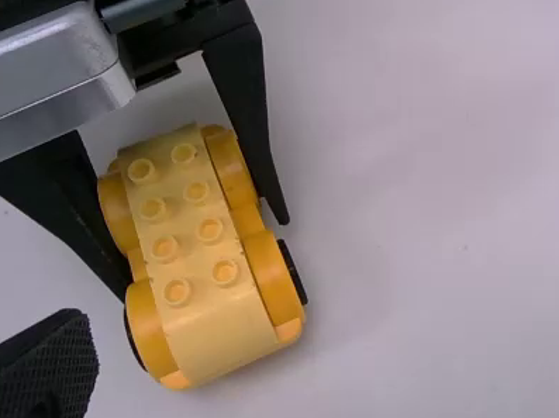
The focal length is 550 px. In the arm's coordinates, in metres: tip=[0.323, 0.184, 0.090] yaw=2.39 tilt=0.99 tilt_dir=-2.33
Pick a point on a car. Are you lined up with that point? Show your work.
Car: pixel (204, 249)
Going straight down, the gripper lands at: (356, 406)
Offset right in the image ≈ -0.051 m
Offset up in the image ≈ 0.046 m
Image right, in the arm's axes = (cos(yaw), sin(yaw)) = (cos(2.39), sin(2.39)) = (-0.731, 0.683)
Image up, in the arm's axes = (-sin(yaw), cos(yaw)) = (-0.683, -0.731)
Move = offset right · image right + offset up · image up = -0.051 · (-0.731, 0.683) + 0.046 · (-0.683, -0.731) = (0.006, -0.068) m
Goal = tip + move = (0.323, 0.184) + (0.006, -0.068) = (0.329, 0.116) m
Distance to move = √(0.006² + (-0.068)²) = 0.068 m
Lined up (within 0.02 m)? 0.068 ≥ 0.02, so no
